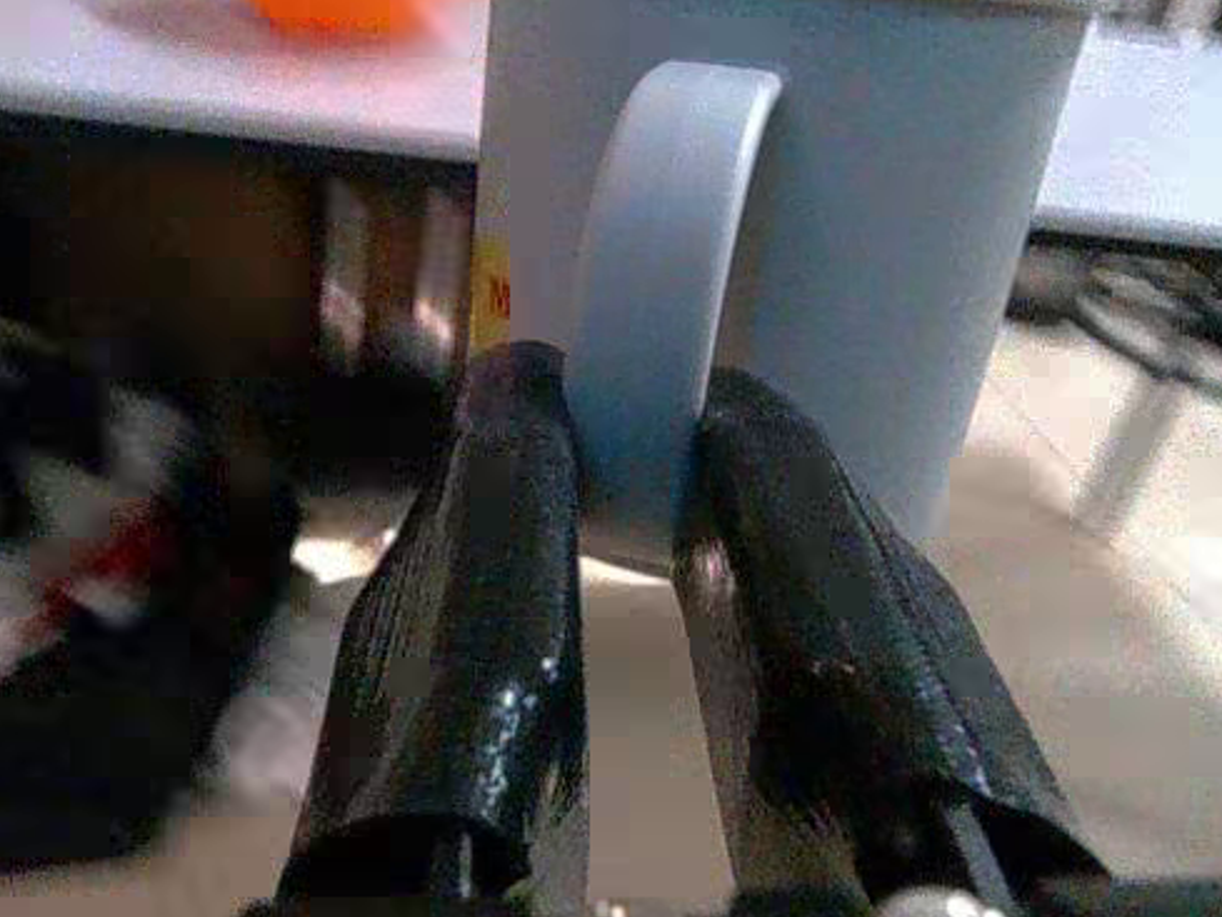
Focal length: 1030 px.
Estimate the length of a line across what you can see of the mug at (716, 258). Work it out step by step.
Real span ≈ 6.5 cm
Opposite edges: (477, 236), (1007, 285)
Apparent span = √((1007 − 477)² + (285 − 236)²) = 532 px
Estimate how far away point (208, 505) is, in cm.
99.7
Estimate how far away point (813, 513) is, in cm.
7.3
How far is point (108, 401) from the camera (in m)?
0.99
